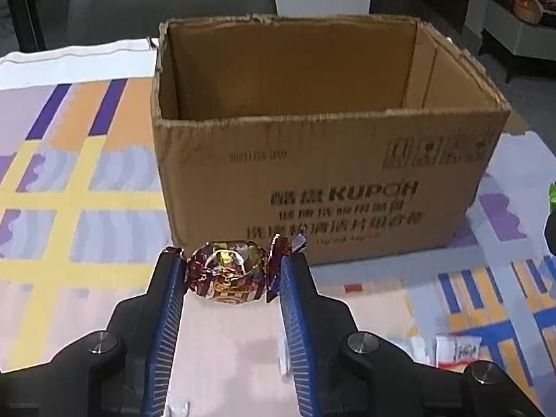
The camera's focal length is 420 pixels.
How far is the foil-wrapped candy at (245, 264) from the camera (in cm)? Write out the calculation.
Physical span: about 1.8 cm
Edges: (243, 241), (249, 299)
Span in the image = sqrt((249 - 243)^2 + (299 - 241)^2) = 58 px
Distance from the camera = focal length * physical span / span in the image = 420 * 1.8 / 58 = 13.0 cm
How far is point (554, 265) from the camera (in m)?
0.294
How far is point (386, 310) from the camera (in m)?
0.286
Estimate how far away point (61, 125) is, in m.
0.489
